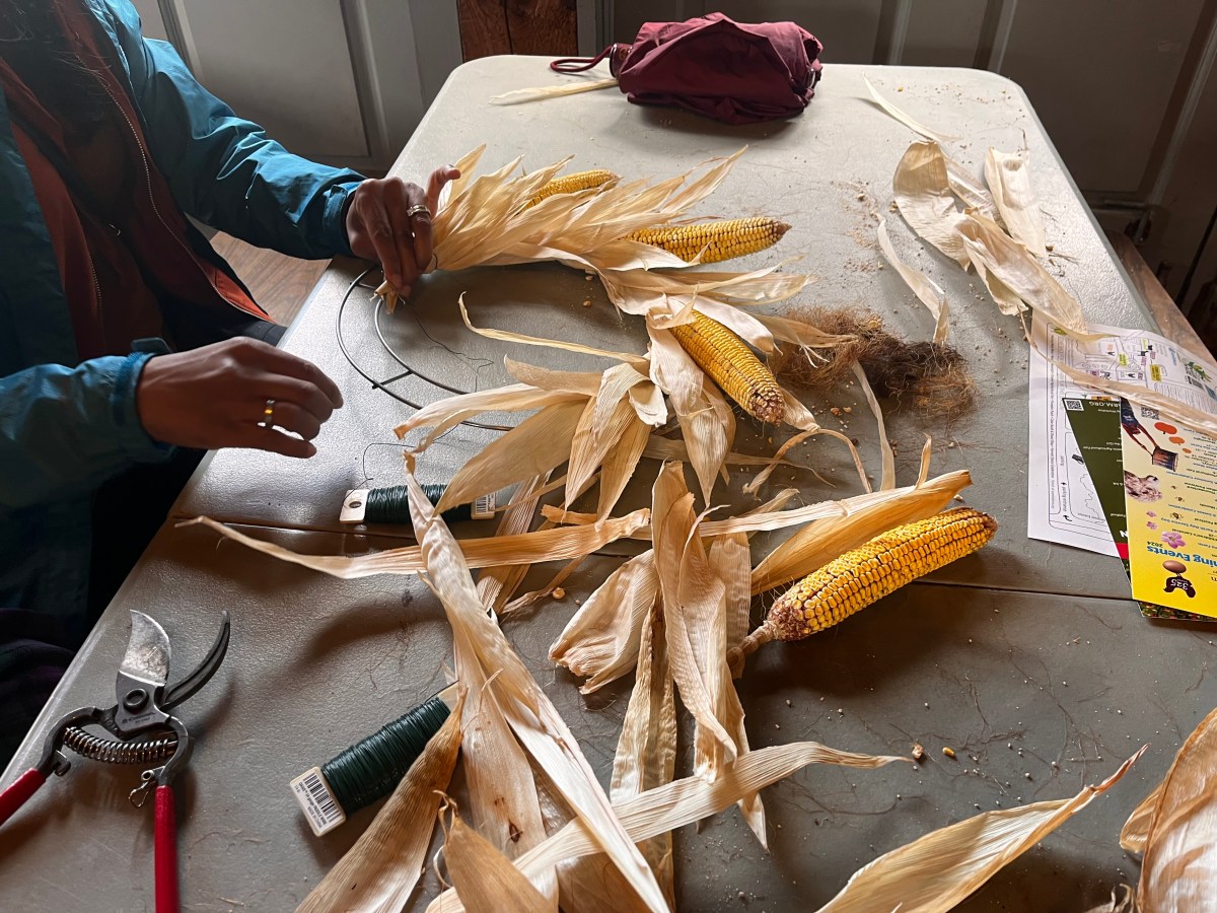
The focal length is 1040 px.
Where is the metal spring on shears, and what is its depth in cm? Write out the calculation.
Position in the image: (120, 748)
Endpoints: (63, 743), (175, 750)
Apparent span = sqrt((175 - 63)**2 + (750 - 743)**2) = 112 px
Physical span ~ 6.3 cm
Distance = focal length * physical span / apparent span = 1040 * 6.3 / 112 = 58.5 cm
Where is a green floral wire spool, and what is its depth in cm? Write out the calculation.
Position in the image: (383, 756)
Endpoints: (335, 797), (445, 704)
Apparent span = sqrt((445 - 335)**2 + (797 - 704)**2) = 144 px
Physical span ~ 8.2 cm
Distance = focal length * physical span / apparent span = 1040 * 8.2 / 144 = 59.2 cm
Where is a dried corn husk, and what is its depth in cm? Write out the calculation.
Position in the image: (471, 549)
Endpoints: (179, 523), (646, 523)
Apparent span = 646 - 179 = 467 px
Physical span ~ 31.5 cm
Distance = focal length * physical span / apparent span = 1040 * 31.5 / 467 = 70.1 cm
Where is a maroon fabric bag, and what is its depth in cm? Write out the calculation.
Position in the image: (716, 68)
Endpoints: (550, 63), (817, 71)
Apparent span = sqrt((817 - 550)**2 + (71 - 63)**2) = 267 px
Physical span ~ 32.2 cm
Distance = focal length * physical span / apparent span = 1040 * 32.2 / 267 = 125.4 cm
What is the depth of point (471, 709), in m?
0.617
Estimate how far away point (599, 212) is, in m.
0.980
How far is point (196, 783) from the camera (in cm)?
59.2
